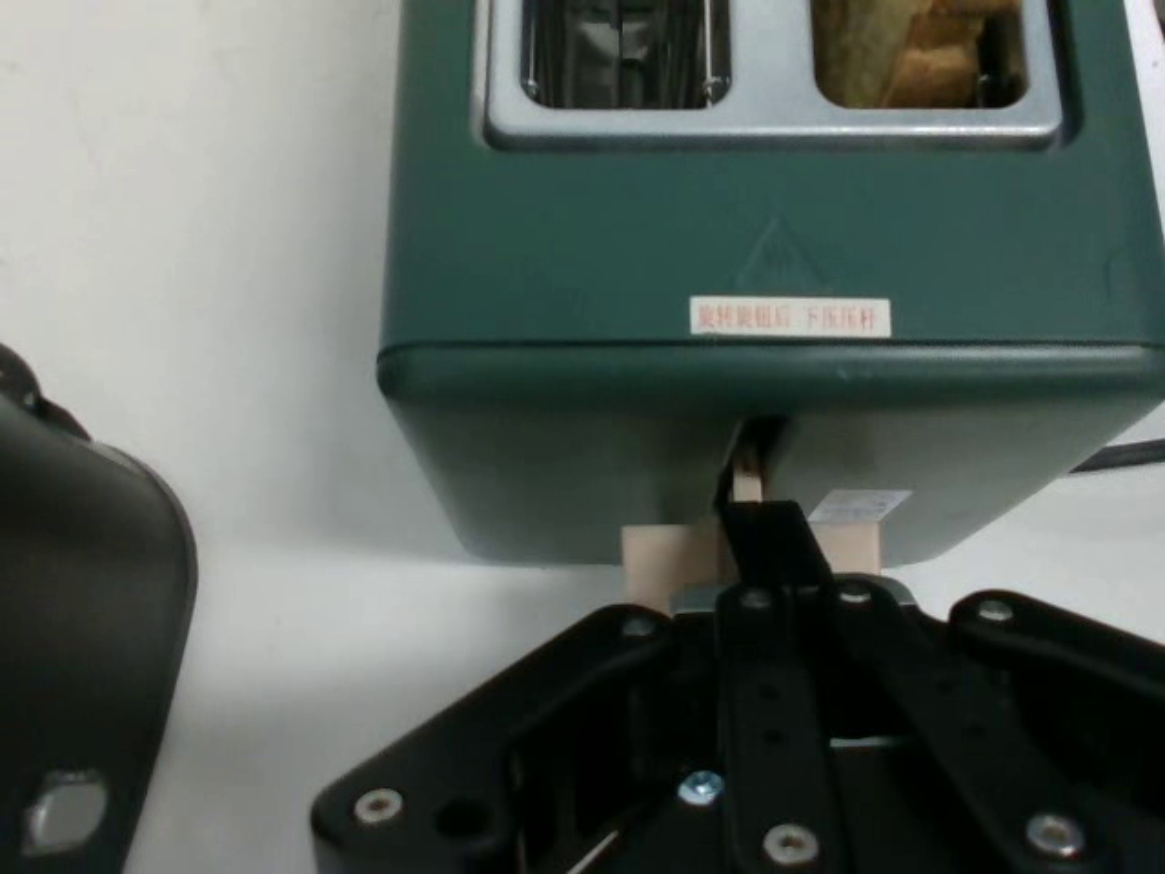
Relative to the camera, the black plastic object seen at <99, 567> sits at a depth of 260 mm.
